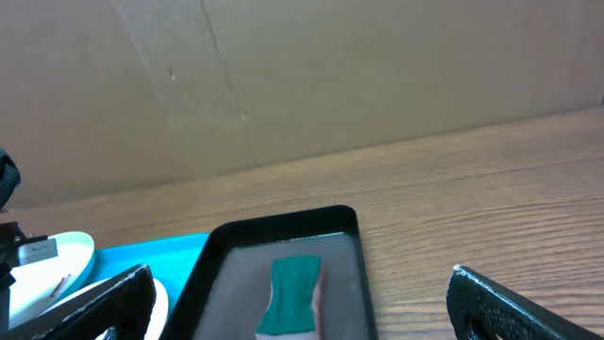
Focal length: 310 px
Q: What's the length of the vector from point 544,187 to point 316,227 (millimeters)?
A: approximately 292 mm
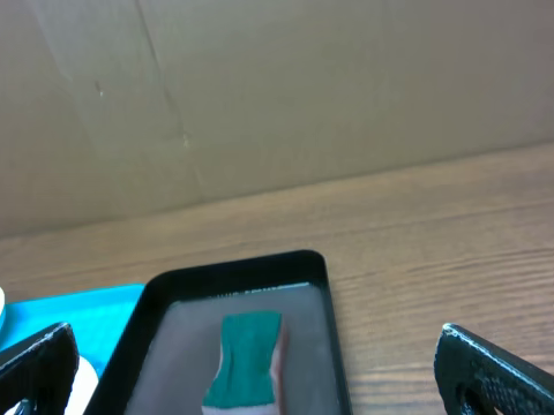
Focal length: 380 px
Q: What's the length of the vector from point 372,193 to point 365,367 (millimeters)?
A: approximately 305 mm
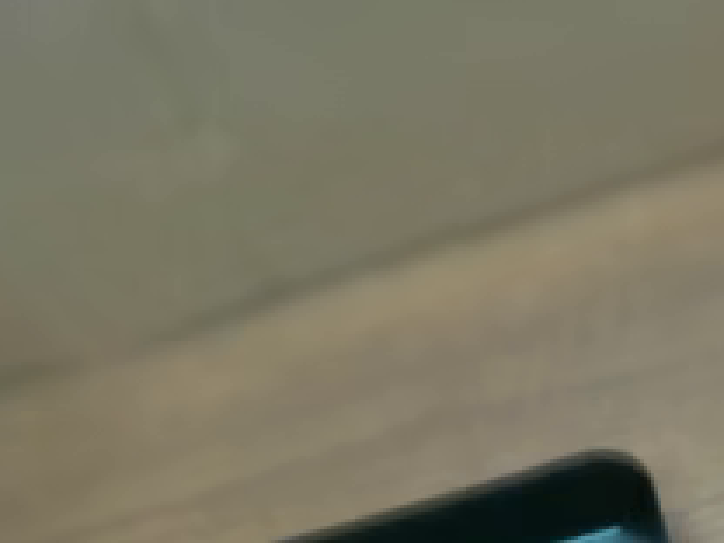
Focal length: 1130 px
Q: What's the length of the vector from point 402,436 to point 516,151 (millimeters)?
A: approximately 190 mm
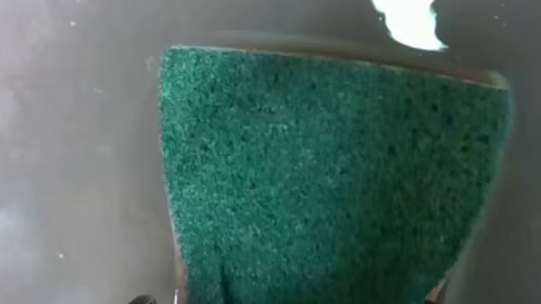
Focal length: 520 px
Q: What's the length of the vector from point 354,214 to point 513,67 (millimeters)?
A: approximately 45 mm
